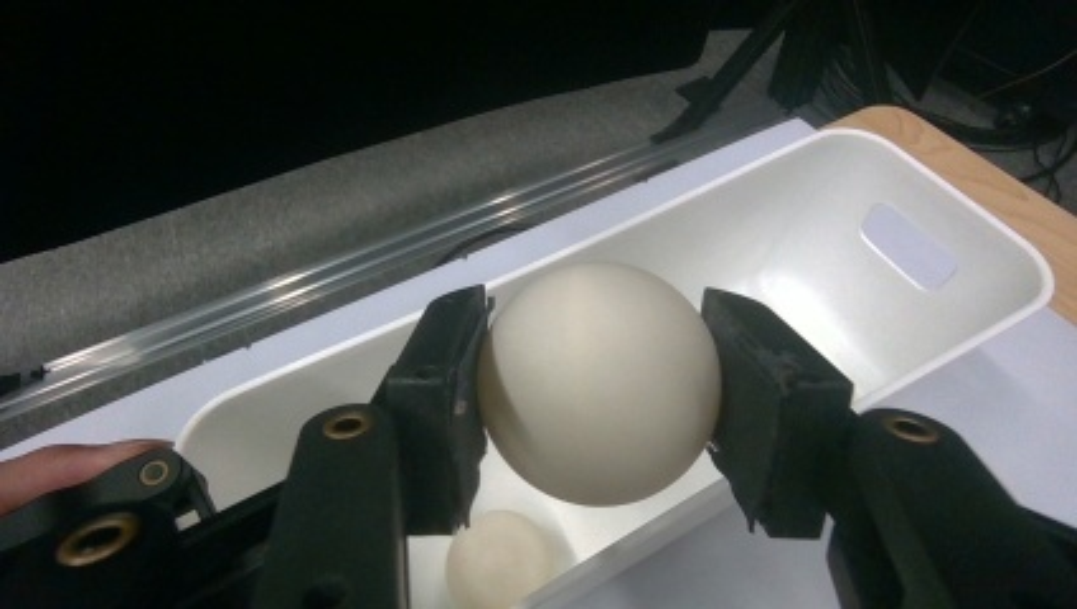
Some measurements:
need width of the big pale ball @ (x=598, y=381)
3.7cm wide.
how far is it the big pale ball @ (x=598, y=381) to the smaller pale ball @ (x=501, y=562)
Close to 17.4cm.
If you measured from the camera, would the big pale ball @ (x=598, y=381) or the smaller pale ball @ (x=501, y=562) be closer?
The big pale ball is nearer the lens.
